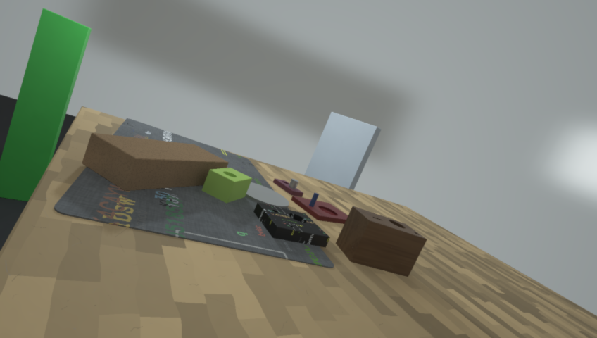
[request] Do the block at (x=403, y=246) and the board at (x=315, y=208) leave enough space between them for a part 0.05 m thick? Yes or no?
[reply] yes
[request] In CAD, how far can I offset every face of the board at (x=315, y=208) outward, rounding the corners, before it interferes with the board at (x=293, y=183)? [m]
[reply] 0.03
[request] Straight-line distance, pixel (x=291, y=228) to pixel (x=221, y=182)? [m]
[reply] 0.12
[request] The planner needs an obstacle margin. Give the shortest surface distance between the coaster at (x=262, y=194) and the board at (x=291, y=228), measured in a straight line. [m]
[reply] 0.04
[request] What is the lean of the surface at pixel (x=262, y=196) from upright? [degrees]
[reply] 90
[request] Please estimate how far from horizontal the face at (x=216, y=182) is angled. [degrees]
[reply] 90
